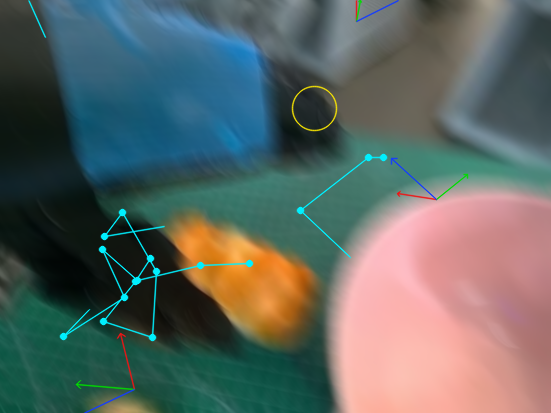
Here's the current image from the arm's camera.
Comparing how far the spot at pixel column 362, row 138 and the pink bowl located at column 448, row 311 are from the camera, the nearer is the pink bowl located at column 448, row 311.
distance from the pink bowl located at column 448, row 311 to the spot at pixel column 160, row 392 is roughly 20.2 centimeters
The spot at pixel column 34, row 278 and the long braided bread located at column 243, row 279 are 16.9 centimeters apart.
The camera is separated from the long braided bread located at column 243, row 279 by 20.8 centimeters.
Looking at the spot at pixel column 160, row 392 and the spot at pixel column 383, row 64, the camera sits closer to the spot at pixel column 160, row 392.
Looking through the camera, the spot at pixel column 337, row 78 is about 150.9 centimeters away.
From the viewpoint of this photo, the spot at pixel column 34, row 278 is 25.2 centimeters away.
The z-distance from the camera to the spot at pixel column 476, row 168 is 34.4 centimeters.
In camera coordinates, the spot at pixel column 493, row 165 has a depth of 34.7 centimeters.
